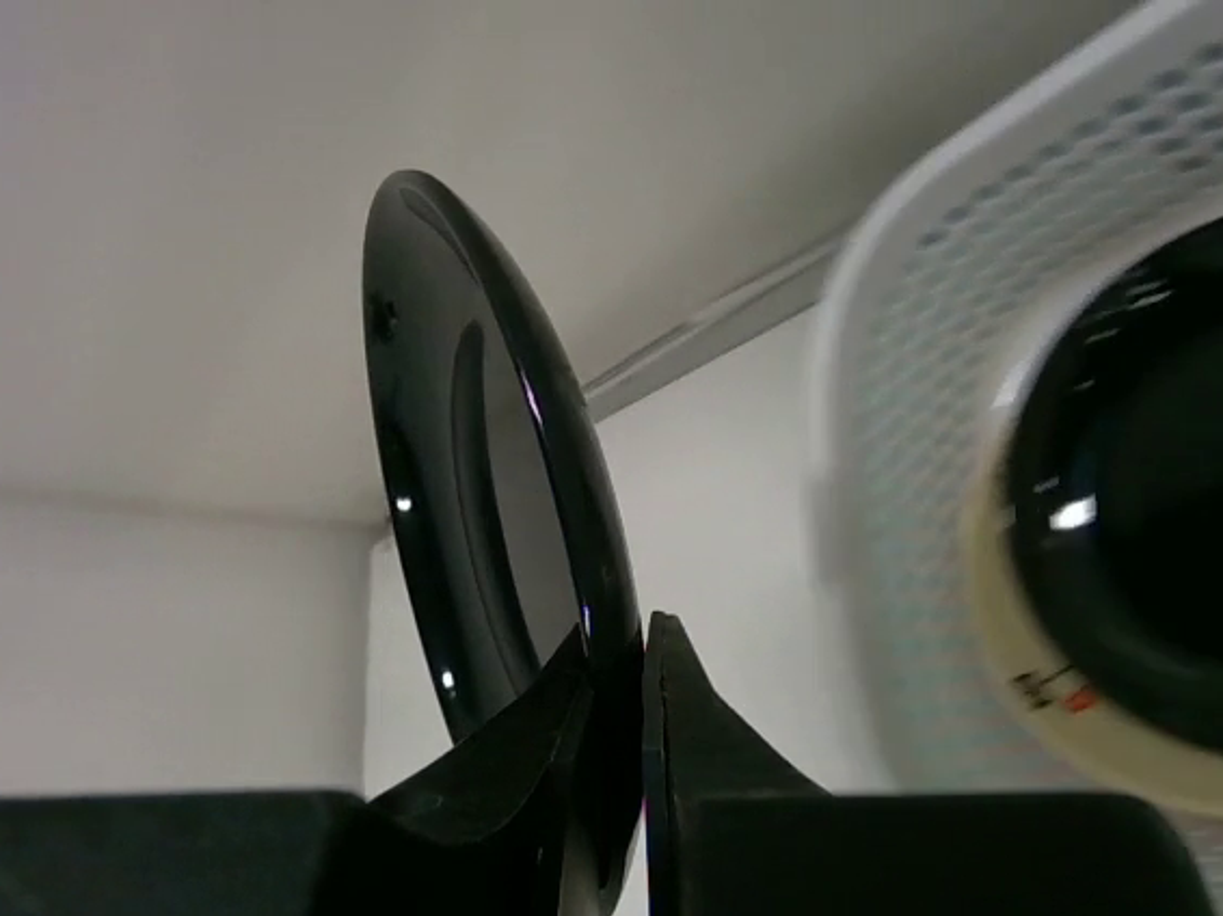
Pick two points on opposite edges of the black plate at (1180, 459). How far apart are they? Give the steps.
Real span ~ 14.9 cm
Edge pixels: (1177, 238), (1177, 735)
Span in the image = 735 - 238 = 497 px
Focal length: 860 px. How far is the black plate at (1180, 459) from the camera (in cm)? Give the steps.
Depth = focal length * real span / span in the image = 860 * 14.9 / 497 = 25.8 cm
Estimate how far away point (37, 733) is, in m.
0.768
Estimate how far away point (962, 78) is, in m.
0.339
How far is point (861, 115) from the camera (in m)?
0.359
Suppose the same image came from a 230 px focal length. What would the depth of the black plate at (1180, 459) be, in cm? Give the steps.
Depth = focal length * real span / span in the image = 230 * 14.9 / 497 = 6.9 cm
